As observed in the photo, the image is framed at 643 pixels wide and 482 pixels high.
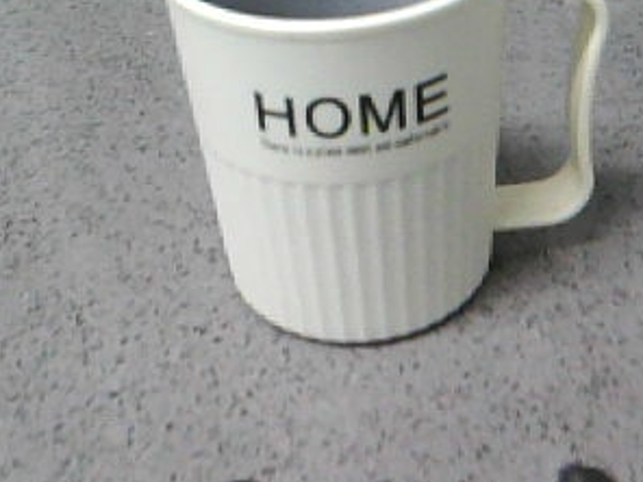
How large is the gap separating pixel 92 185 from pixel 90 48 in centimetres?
9.3

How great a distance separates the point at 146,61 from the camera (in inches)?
16.42

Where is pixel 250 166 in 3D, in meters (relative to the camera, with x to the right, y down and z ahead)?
(-0.017, -0.018, 0.257)

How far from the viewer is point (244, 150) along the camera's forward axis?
0.837ft

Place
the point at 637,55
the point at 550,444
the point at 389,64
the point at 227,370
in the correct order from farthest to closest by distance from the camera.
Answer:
the point at 637,55, the point at 227,370, the point at 550,444, the point at 389,64

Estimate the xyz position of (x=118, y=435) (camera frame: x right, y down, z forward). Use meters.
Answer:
(-0.050, 0.048, 0.270)

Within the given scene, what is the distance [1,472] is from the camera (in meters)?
0.265

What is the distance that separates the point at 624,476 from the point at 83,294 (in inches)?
6.28

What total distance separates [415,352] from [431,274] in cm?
2.2

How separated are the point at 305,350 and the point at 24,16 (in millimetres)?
234

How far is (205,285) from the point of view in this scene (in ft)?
1.028

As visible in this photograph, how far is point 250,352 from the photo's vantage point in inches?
11.43

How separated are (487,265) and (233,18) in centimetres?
11.1

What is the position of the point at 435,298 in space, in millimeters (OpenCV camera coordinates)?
(31, 15, 284)

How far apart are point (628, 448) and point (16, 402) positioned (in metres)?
0.155

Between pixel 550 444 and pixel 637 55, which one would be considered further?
pixel 637 55

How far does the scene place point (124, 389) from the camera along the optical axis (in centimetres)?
28.3

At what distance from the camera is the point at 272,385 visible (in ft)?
0.917

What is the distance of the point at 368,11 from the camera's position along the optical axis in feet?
0.997

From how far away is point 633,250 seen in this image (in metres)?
0.309

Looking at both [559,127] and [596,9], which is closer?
[596,9]

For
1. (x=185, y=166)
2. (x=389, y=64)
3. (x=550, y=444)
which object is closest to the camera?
(x=389, y=64)

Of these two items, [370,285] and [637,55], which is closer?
[370,285]
